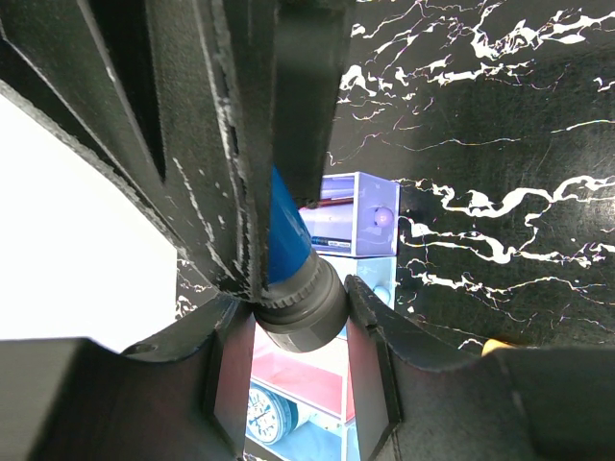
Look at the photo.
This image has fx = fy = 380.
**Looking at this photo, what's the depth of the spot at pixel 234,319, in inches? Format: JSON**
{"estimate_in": 3.8}

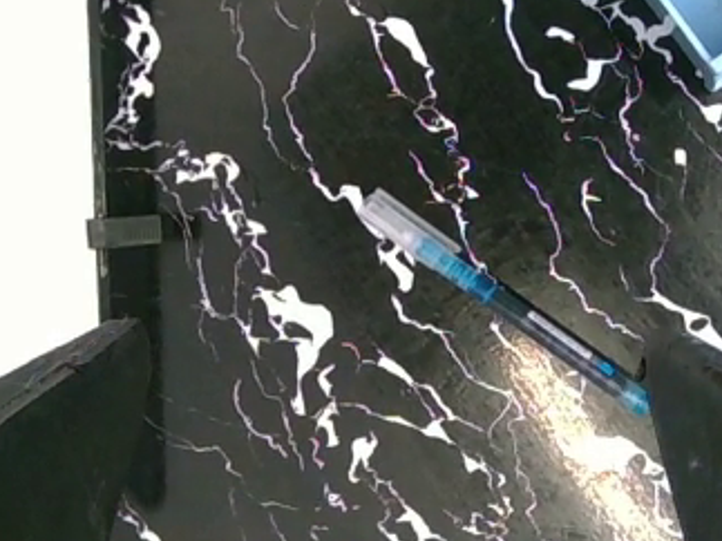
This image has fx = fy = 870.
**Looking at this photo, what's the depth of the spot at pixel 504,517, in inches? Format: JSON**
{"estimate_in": 14.4}

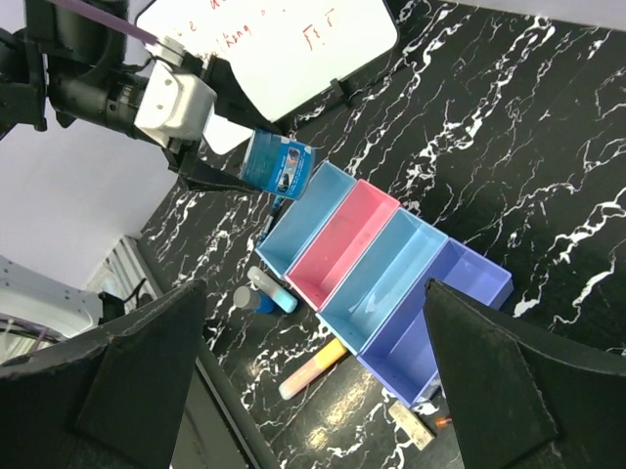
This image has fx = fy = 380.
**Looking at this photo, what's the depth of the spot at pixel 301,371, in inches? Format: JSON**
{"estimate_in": 20.6}

